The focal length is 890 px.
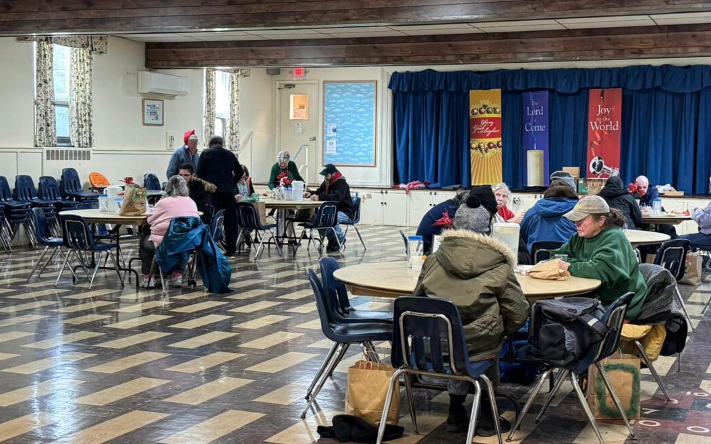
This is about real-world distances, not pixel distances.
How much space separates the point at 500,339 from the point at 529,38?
29.4 feet

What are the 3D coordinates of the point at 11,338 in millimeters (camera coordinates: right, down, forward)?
(-2378, 805, 6157)

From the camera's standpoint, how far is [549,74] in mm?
15263

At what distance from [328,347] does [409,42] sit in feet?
25.1

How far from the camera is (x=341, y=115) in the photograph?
17.0 m

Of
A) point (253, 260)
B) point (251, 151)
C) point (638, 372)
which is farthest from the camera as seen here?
point (251, 151)

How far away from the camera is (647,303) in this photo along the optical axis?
4.73 m

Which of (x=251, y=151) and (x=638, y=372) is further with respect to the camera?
(x=251, y=151)

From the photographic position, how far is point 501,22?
37.5 ft

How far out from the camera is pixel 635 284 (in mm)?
4594

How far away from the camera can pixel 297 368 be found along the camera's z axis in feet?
17.9

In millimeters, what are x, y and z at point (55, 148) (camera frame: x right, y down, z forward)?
(-4141, -1011, 12288)

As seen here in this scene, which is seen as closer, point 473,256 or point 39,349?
point 473,256

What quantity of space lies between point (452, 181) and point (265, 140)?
383 cm

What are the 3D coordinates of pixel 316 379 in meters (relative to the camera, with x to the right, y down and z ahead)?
(-0.21, 0.82, 4.63)

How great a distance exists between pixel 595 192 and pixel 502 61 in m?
2.37

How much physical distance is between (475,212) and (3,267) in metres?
6.71

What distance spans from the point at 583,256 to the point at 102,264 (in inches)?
263

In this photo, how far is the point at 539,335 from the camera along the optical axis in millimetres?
4063

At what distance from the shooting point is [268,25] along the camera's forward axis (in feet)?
30.5

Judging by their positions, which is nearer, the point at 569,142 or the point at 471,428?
the point at 471,428

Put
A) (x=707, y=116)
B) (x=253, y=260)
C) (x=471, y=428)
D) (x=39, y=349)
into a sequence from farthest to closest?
(x=707, y=116)
(x=253, y=260)
(x=39, y=349)
(x=471, y=428)

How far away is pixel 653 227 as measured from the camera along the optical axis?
436 inches
